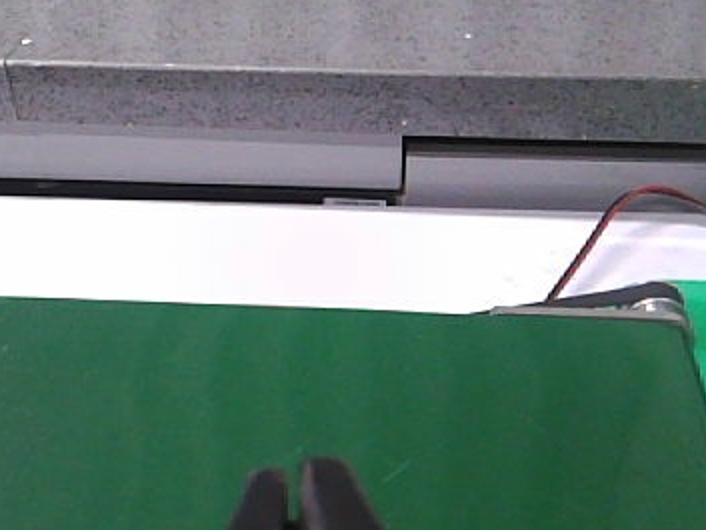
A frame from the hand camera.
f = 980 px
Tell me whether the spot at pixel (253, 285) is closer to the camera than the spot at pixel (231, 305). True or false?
false
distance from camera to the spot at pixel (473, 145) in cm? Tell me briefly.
Around 59.6 centimetres.
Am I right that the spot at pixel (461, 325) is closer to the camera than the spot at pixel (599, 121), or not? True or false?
true
